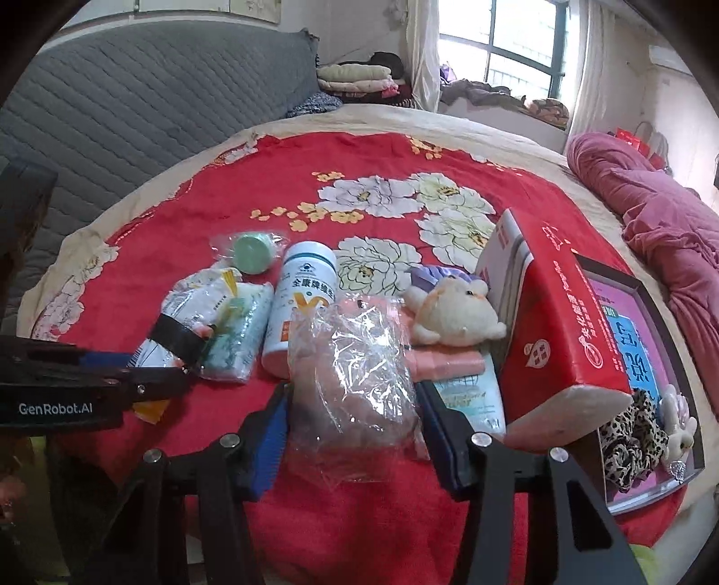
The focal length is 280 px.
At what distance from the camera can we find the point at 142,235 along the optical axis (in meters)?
0.316

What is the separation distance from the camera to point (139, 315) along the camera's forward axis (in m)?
0.209

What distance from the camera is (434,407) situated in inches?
3.67

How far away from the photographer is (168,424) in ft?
0.488

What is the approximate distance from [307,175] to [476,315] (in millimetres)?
413

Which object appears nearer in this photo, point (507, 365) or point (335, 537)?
point (335, 537)

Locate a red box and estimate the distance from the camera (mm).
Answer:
[566,324], 118 mm

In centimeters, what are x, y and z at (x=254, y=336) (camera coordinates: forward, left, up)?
(18.8, 7.3, -1.6)

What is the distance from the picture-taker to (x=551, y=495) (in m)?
0.046

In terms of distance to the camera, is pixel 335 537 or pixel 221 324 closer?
pixel 335 537

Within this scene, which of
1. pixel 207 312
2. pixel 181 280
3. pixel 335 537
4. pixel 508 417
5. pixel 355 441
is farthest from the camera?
pixel 181 280

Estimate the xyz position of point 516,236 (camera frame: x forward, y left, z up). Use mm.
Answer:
(181, -123, 60)

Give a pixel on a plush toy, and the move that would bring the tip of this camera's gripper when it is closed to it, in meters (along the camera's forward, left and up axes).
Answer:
[454,311], offset (0.031, -0.058, 0.039)

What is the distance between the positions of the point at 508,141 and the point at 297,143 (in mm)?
1061

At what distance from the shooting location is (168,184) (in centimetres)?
47.1

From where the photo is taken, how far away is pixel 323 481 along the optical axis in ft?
0.332

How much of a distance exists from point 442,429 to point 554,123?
3.331 meters

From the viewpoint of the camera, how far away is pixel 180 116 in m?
0.551

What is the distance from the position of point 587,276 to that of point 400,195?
0.305 meters

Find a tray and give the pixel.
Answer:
(629, 288)
